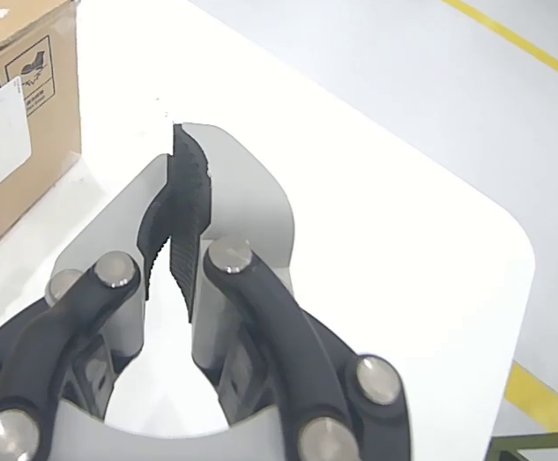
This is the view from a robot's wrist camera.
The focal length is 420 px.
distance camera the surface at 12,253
approximately 28.5 cm
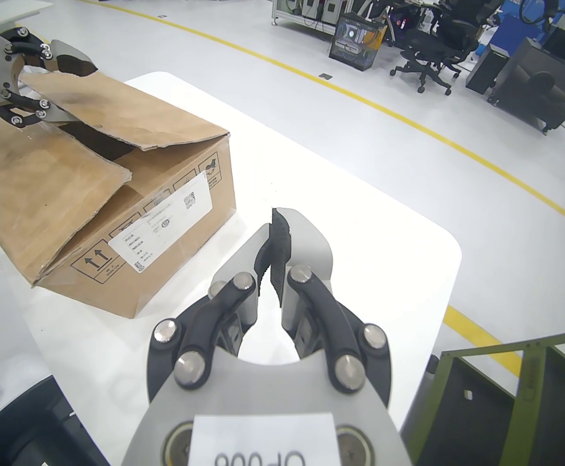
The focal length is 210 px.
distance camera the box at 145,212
approximately 21.5 cm
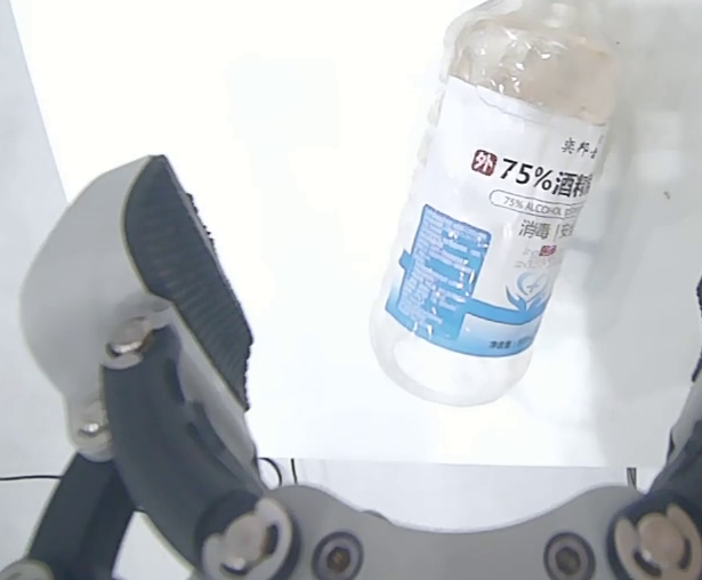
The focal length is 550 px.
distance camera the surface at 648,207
approximately 21.0 cm
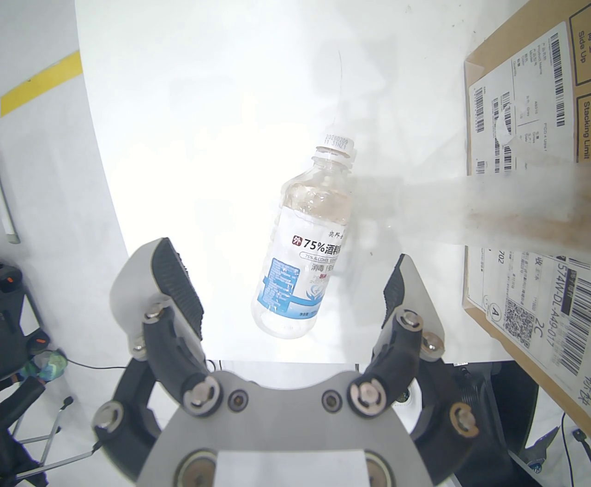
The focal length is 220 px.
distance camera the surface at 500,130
approximately 14.3 cm
